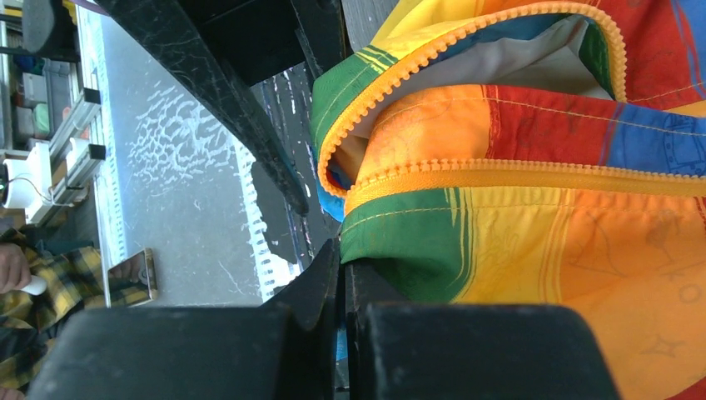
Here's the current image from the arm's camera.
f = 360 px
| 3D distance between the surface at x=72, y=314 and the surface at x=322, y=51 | 103.2 cm |
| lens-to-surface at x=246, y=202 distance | 40.1 cm |
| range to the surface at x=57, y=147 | 78.4 cm |
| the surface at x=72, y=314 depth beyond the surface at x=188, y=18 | 74.1 cm |
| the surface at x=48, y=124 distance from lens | 313.7 cm |
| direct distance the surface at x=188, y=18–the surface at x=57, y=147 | 88.7 cm |
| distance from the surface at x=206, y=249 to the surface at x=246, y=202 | 9.9 cm |
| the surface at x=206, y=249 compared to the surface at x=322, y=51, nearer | the surface at x=322, y=51 |
